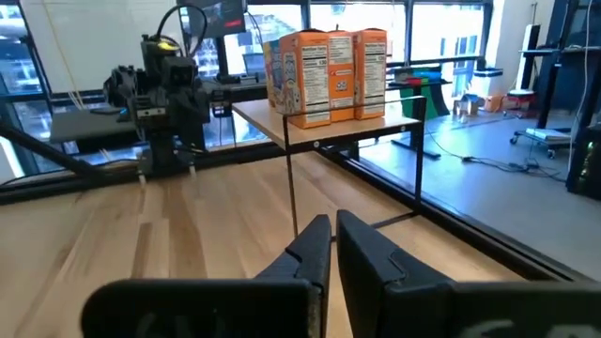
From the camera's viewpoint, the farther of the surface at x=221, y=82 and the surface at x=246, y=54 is the surface at x=246, y=54.
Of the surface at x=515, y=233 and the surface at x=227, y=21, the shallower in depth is the surface at x=227, y=21.
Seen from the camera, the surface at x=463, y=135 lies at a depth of 12.6 feet.
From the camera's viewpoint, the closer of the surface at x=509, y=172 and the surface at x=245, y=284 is the surface at x=245, y=284.
